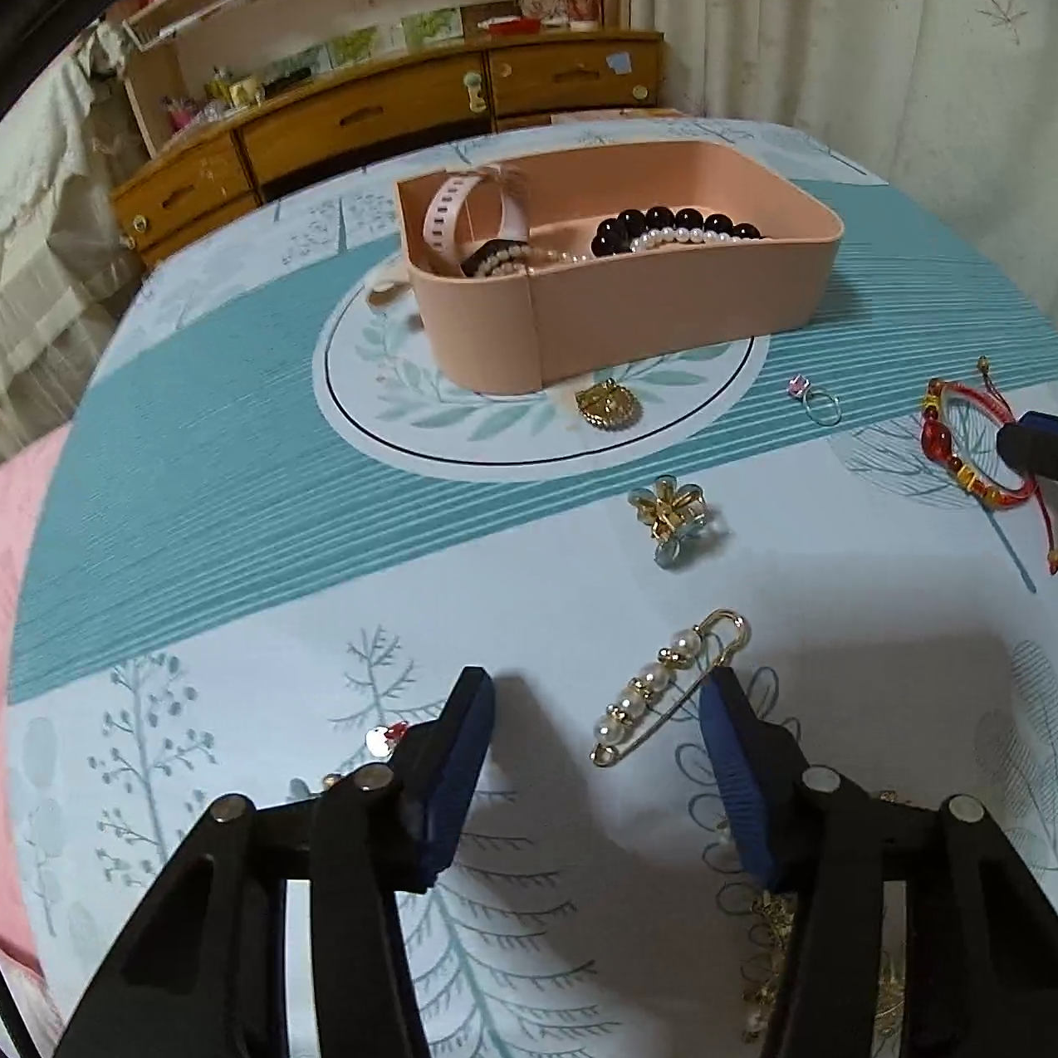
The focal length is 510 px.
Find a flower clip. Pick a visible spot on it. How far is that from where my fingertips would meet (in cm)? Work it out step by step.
Where the fingertips would meet: pixel (589, 685), depth ≈ 13.1 cm
Flower clip: pixel (666, 511), depth ≈ 13.6 cm
Ahead = object depth - fingertip depth = 13.6 - 13.1 = 0.5 cm
Right of the fingertips ≈ 2.1 cm
Down from the fingertips ≈ -4.6 cm
Straight-line distance = √(ahead² + right² + down²) = √(0.5² + 2.1² + (-4.6)²) = 5.1 cm
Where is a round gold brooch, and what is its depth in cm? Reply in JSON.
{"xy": [608, 404], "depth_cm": 16.5}
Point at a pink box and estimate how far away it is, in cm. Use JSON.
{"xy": [675, 321], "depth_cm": 17.0}
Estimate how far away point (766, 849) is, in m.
0.066
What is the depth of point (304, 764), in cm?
11.8
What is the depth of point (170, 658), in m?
0.132
